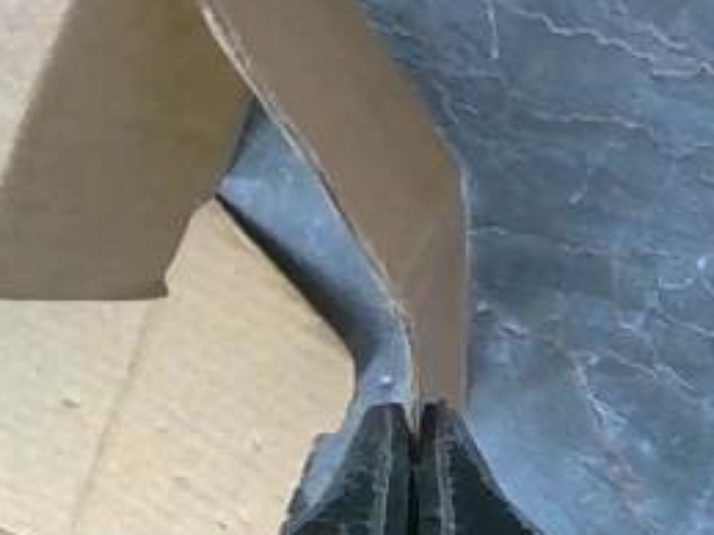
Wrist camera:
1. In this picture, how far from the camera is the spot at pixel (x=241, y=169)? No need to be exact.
218 millimeters.
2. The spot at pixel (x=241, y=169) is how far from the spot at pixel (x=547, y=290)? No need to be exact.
65 millimeters.
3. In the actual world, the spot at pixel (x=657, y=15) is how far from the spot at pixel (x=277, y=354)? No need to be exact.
99 millimeters.
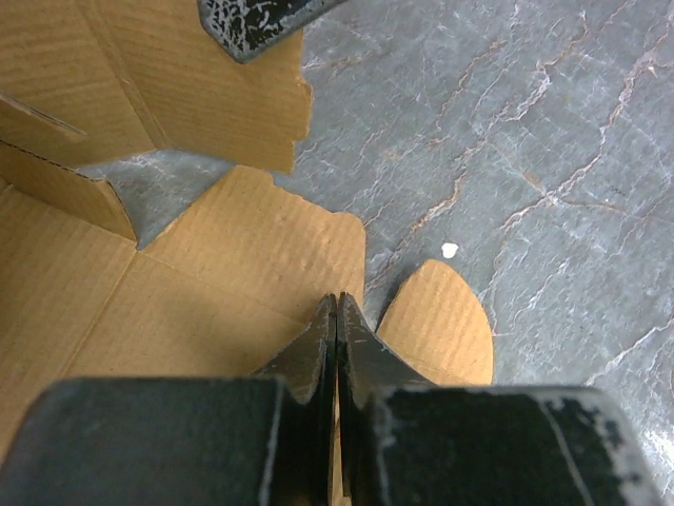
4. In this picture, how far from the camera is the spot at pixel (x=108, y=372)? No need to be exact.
138 millimeters.
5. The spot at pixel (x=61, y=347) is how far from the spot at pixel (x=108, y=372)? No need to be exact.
18 millimeters.
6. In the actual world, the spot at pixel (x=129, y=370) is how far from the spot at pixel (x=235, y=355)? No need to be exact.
35 millimeters.
